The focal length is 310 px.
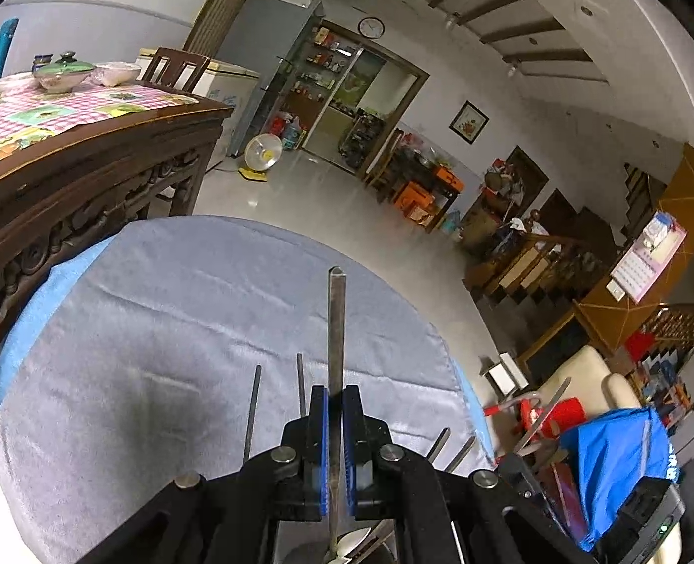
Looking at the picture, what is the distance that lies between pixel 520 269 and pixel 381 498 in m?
4.270

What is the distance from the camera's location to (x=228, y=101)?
5.762 ft

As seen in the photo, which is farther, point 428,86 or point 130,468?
point 428,86

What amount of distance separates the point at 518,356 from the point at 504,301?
99.8cm

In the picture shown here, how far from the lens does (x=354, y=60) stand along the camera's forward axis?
13.052ft

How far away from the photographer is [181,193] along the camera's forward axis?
0.799 meters

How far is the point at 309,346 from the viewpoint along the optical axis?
0.483 metres

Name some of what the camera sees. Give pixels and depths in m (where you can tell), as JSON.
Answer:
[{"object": "white spoon", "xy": [341, 561]}, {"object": "carved dark wooden table", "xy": [57, 189]}, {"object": "flat steel utensil handle", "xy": [337, 323]}, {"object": "blue bag", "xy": [624, 452]}, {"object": "grey towel", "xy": [172, 333], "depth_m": 0.355}]

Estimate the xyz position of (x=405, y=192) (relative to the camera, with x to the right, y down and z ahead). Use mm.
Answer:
(968, -1495, 4828)

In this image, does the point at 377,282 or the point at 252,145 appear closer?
the point at 377,282

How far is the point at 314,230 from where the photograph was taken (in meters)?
2.631

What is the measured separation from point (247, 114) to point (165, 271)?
2.756 metres

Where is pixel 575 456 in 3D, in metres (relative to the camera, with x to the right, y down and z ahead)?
(1.301, 0.904, 1.124)

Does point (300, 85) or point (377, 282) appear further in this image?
point (300, 85)

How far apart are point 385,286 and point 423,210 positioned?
437.8 cm

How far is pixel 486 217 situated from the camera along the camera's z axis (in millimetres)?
5260

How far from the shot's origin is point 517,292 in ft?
12.429

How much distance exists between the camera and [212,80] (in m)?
1.247
